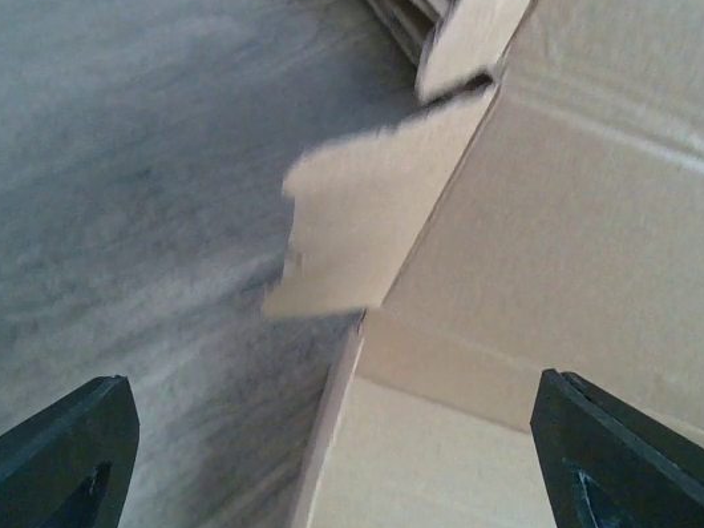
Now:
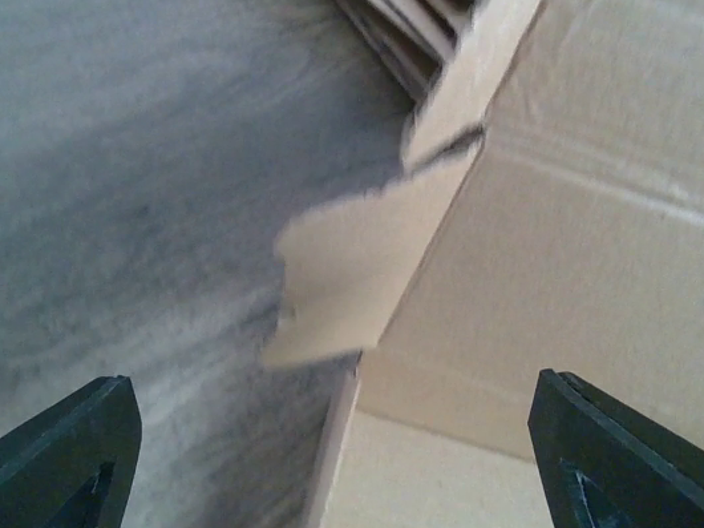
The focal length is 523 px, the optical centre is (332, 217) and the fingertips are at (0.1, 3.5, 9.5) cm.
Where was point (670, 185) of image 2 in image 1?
[689, 134]
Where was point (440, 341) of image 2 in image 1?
[445, 302]
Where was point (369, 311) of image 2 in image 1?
[375, 264]
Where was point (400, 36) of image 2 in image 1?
[410, 9]
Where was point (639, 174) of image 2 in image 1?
[658, 122]
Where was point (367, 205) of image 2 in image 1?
[379, 144]
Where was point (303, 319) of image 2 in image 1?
[309, 267]
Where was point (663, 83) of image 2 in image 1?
[689, 21]
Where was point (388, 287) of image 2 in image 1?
[395, 240]
